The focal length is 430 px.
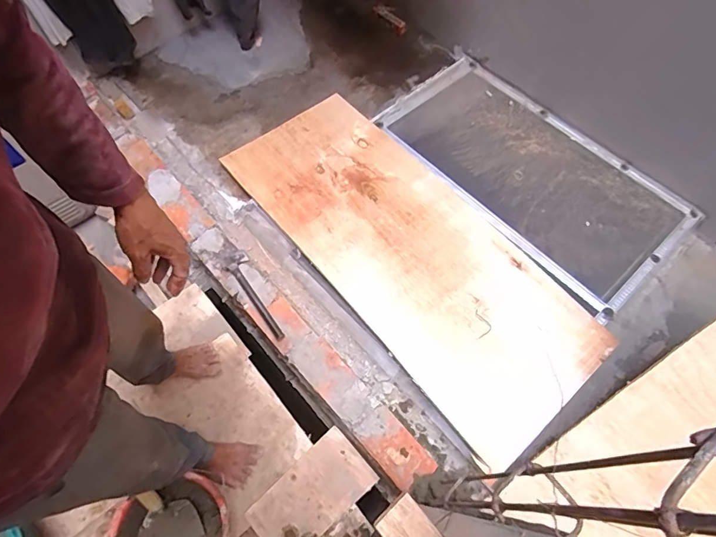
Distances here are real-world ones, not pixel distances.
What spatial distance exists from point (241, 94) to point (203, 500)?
4.180ft

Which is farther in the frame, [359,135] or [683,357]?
[359,135]

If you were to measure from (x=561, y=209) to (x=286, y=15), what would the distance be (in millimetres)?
1196

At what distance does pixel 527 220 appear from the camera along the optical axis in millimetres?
1339

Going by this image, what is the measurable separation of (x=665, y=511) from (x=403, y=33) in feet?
5.653

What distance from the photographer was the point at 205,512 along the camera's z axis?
100.1 cm

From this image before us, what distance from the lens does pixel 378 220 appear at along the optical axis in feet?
4.236

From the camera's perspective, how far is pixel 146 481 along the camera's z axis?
2.295 feet

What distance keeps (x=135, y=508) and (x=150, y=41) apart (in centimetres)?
149.5

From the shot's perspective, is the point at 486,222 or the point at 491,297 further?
the point at 486,222

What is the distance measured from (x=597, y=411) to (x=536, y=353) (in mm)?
242

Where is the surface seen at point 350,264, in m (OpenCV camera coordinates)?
(-0.022, -0.011, 1.210)

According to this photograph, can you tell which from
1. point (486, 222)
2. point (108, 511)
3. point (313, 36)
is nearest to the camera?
point (108, 511)

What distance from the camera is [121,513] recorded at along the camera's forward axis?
0.928m

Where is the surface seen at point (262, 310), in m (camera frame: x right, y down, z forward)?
(-0.246, 0.108, 1.116)

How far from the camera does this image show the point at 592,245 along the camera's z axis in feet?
4.185

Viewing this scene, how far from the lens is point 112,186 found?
47.2 centimetres

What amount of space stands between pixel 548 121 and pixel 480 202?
45.8cm

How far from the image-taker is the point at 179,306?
1262 mm

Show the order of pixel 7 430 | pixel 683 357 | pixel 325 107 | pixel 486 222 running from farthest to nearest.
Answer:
pixel 325 107
pixel 486 222
pixel 683 357
pixel 7 430

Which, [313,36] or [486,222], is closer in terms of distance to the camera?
[486,222]

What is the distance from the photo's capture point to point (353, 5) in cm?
163.7

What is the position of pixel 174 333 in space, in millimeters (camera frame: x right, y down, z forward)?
(-523, 185, 1226)
